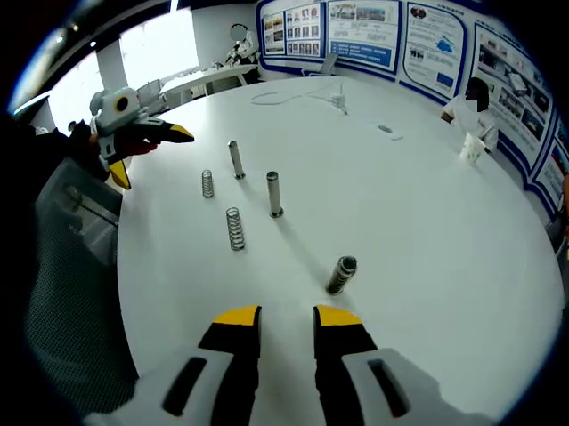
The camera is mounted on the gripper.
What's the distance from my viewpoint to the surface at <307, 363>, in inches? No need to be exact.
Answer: 5 inches
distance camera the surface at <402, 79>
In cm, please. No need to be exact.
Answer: 140 centimeters
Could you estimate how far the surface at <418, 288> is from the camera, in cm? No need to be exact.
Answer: 15 centimeters
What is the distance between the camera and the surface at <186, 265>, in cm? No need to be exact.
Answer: 18 centimeters
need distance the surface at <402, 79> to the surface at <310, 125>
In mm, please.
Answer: 2093 millimeters
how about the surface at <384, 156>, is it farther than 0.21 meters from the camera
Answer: yes
